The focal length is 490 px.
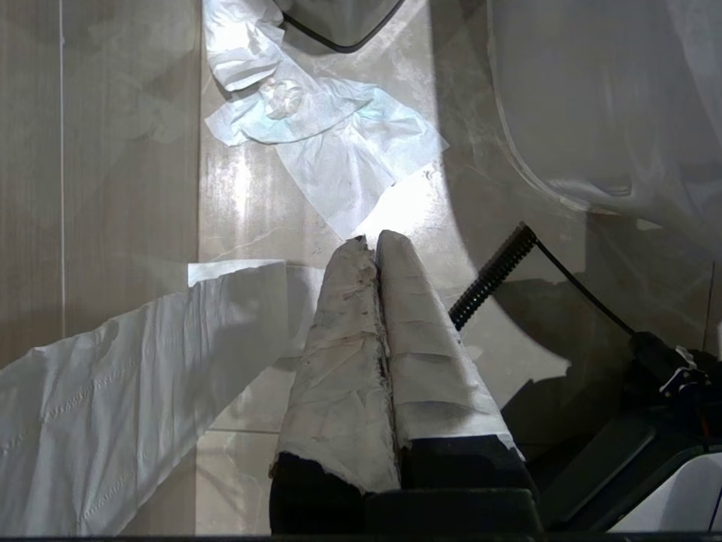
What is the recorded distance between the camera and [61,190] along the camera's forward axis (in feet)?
1.023

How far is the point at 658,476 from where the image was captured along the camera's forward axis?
360mm

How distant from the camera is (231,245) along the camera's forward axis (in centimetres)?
58.1

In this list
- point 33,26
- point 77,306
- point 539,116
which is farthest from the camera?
point 539,116

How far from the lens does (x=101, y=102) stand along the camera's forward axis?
0.353 meters

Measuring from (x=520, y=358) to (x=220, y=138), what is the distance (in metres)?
0.441

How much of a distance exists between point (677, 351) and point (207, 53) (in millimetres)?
568

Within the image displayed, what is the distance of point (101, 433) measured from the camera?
165 mm

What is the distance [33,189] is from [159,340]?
0.141 meters

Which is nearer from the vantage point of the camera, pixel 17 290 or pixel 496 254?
pixel 17 290

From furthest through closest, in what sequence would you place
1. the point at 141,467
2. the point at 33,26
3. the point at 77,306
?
the point at 77,306 > the point at 33,26 > the point at 141,467

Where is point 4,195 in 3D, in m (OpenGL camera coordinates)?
(-0.198, 0.042, -0.258)

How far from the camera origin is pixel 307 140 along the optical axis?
0.569 meters

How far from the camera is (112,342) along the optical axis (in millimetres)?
177

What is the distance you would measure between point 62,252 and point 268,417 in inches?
14.53

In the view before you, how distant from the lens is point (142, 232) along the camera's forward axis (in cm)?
44.3

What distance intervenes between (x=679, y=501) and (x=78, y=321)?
0.448 meters

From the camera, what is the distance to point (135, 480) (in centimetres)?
19.0

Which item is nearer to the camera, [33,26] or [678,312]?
[33,26]

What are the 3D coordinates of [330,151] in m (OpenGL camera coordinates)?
(-0.037, 0.138, -0.572)

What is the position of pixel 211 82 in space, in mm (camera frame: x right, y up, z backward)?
(-173, 217, -556)

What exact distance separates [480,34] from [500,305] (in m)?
0.319

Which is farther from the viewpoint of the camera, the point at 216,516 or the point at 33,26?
the point at 216,516
